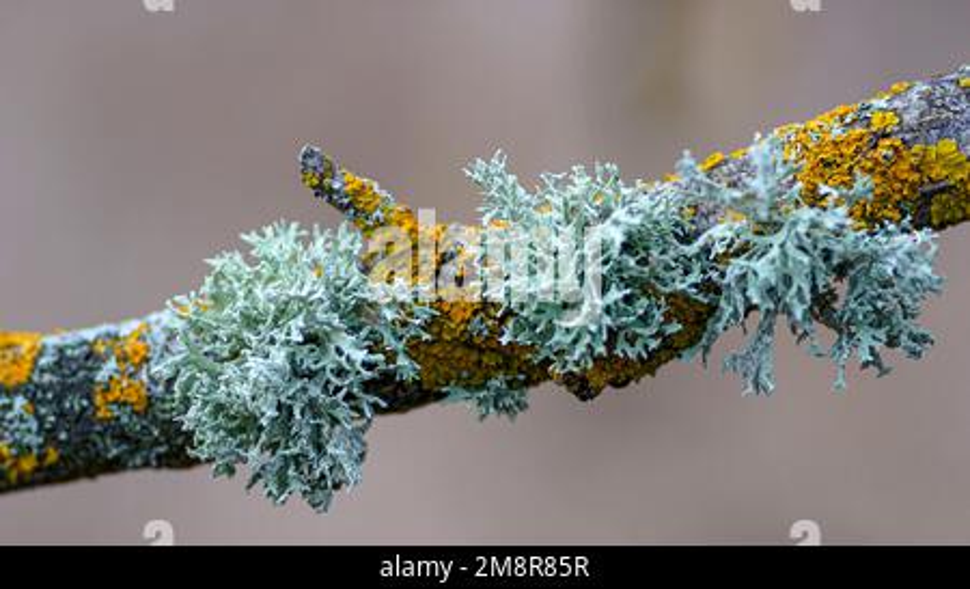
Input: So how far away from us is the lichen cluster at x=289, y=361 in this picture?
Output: The depth is 211 millimetres.
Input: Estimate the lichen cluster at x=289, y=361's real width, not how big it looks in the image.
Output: 35 millimetres
